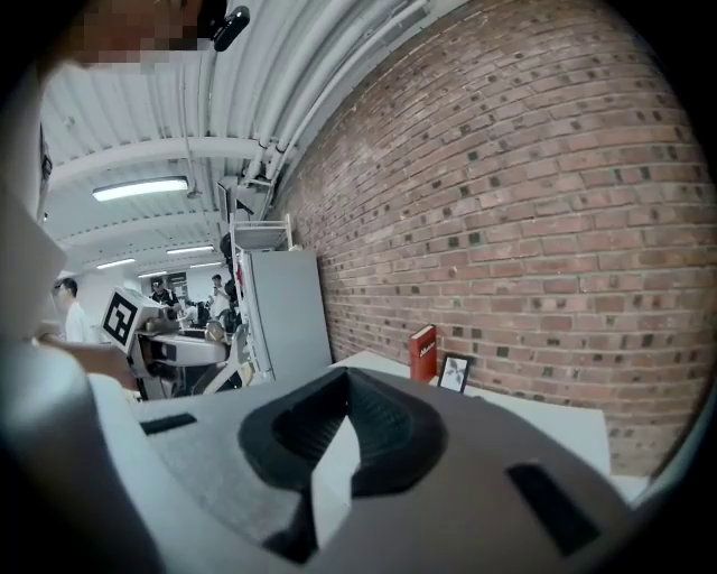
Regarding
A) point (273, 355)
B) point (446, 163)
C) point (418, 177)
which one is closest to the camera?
point (446, 163)

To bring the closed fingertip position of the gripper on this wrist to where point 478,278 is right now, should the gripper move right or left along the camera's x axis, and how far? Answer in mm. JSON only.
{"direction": "right", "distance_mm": 454}

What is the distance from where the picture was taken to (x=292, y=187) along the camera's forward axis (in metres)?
1.678

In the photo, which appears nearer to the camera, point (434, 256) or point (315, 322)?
point (434, 256)

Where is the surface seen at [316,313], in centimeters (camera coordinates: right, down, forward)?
(-28.3, 21.5, 128.2)

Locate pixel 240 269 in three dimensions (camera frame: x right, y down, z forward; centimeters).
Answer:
(-85.9, -12.1, 115.1)

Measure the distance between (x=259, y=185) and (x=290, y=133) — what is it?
0.993 m

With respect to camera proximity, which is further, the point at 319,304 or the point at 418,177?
the point at 319,304

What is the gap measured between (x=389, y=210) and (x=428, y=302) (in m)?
0.474

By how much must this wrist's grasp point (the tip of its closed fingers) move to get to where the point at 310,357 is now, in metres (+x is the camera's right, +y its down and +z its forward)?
(-0.318, 0.500, 1.124)

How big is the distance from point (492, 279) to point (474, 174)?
0.376 meters

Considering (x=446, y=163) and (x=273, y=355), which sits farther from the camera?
(x=273, y=355)

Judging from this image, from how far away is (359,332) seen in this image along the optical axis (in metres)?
1.112

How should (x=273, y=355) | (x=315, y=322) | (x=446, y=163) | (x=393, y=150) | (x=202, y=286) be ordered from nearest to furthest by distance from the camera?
(x=446, y=163) → (x=393, y=150) → (x=273, y=355) → (x=315, y=322) → (x=202, y=286)

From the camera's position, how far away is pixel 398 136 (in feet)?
2.116

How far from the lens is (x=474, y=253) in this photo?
0.521m

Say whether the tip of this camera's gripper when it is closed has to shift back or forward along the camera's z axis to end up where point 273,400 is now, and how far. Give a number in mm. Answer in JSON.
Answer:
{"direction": "back", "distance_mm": 43}

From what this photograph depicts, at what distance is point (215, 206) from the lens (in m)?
2.378

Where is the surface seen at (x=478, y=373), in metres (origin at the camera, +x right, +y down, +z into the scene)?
(0.500, 0.351, 0.537)

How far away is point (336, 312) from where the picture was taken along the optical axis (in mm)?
1301

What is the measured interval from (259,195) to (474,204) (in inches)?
97.34

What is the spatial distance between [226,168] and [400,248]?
8.166ft

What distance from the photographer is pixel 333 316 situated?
1345 mm

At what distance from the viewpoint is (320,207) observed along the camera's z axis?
4.172 feet

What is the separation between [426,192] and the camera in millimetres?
617

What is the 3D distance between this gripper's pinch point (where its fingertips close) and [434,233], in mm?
673

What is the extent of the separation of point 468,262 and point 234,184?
8.428 feet
